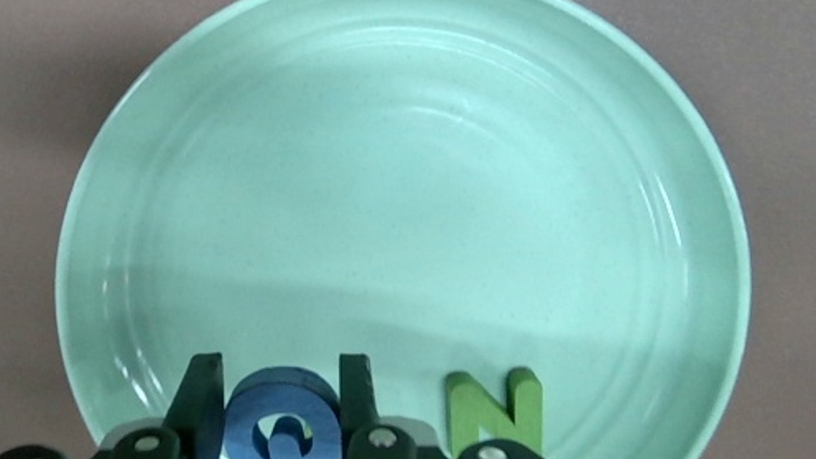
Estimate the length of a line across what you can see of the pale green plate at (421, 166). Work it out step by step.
Actual span ≈ 18.8 cm
Opposite edges: (81, 171), (749, 273)
Span in the image = √((749 - 81)² + (273 - 171)²) = 676 px
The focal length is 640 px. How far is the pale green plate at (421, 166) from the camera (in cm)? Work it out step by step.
Distance = focal length × actual span / span in the image = 640 × 18.8 / 676 = 17.8 cm
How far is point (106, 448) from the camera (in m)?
0.125
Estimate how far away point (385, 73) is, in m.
0.191
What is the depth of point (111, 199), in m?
0.185
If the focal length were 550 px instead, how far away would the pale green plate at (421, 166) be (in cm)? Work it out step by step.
Distance = focal length × actual span / span in the image = 550 × 18.8 / 676 = 15.3 cm
